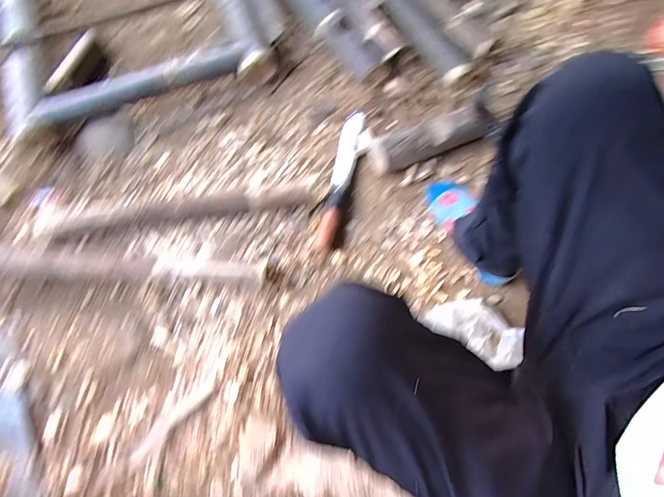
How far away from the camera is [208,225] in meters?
0.738

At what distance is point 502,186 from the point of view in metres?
0.409

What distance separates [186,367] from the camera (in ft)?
2.193

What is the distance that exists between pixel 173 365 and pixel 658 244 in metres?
0.705

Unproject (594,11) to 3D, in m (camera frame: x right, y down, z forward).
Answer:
(0.680, -0.616, 0.945)

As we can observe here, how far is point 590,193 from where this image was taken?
0.329 metres

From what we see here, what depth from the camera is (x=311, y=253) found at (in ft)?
2.372

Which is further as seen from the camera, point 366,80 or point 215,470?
point 366,80

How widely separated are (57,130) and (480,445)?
966 mm

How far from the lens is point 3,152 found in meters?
0.793

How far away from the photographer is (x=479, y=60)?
87.9 cm

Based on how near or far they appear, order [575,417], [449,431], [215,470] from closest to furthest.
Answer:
[449,431], [575,417], [215,470]

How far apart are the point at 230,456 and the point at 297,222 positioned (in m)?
0.430

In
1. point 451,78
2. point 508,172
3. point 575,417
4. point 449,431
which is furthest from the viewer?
point 451,78

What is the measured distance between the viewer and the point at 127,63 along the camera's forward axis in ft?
3.150

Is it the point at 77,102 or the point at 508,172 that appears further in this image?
the point at 77,102

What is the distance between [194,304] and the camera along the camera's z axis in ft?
2.298

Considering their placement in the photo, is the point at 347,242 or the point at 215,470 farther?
the point at 347,242

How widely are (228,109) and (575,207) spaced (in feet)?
2.395

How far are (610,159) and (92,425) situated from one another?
82.1cm

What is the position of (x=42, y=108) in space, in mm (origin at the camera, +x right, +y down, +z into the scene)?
(-613, -298, 772)

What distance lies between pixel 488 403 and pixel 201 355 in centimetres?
53.1

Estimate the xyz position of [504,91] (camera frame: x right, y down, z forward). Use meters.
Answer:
(0.411, -0.374, 0.867)
